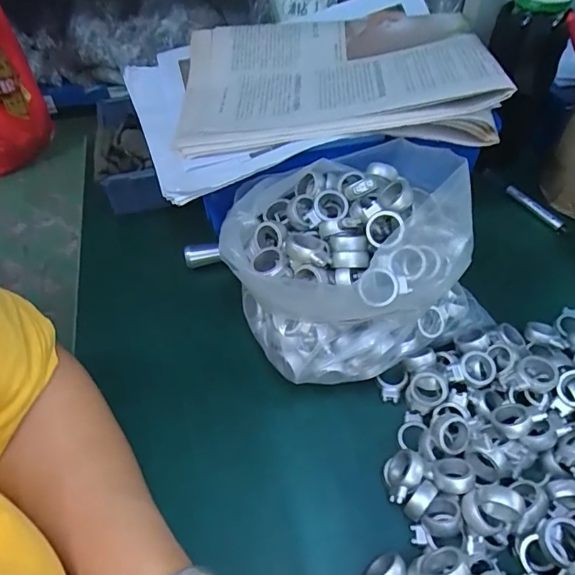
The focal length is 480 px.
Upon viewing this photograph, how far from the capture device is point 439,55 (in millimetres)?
420

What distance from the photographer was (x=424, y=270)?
1.014 ft

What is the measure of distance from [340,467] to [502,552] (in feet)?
0.366

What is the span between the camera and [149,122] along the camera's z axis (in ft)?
1.523

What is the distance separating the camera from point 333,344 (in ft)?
1.143

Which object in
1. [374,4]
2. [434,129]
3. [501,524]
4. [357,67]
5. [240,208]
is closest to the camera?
[501,524]

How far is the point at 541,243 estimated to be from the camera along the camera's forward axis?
45.5cm

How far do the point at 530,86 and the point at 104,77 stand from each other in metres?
2.618

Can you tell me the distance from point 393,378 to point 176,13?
7.341 ft

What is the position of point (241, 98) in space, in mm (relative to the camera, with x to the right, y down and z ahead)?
(-43, -177, 449)

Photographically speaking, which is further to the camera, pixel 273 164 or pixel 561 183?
pixel 561 183

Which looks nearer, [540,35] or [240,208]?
[240,208]

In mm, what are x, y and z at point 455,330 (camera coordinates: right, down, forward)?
(134, 35, 384)

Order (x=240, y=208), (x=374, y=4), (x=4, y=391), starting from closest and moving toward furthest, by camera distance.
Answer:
1. (x=4, y=391)
2. (x=240, y=208)
3. (x=374, y=4)

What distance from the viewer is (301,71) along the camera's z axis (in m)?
0.459

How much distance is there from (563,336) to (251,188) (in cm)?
27.5

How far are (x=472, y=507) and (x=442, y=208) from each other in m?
0.190

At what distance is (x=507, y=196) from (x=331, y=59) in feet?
0.742

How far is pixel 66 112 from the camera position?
2.559m

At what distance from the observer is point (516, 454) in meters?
0.317

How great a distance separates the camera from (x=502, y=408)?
33.9 cm

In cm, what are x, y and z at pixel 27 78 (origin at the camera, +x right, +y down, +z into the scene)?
(-120.7, -96.9, 222.3)

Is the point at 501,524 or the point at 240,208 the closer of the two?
the point at 501,524
